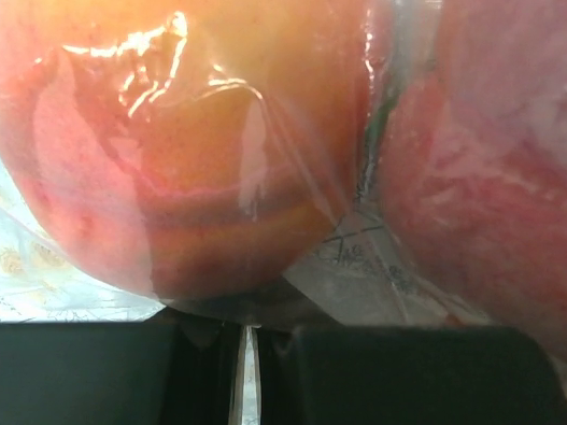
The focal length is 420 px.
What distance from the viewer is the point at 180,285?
98 mm

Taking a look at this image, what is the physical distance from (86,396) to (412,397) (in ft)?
0.08

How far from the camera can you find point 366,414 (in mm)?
30

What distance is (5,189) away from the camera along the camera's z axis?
0.20 metres

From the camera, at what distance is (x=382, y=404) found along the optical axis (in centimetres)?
3.0

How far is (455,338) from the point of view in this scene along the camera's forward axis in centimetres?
3.4

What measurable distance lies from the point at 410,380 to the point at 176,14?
2.84 inches

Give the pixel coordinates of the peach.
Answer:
(175, 121)

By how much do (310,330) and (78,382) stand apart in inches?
0.69

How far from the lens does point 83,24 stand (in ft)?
0.25

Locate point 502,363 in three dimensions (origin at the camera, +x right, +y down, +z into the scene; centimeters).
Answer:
(1.6, 1.1, 3.3)

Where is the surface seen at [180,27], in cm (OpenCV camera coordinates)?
(-1.9, -3.4, 7.6)

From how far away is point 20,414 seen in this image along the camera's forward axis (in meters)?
0.03

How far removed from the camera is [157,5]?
0.08 meters
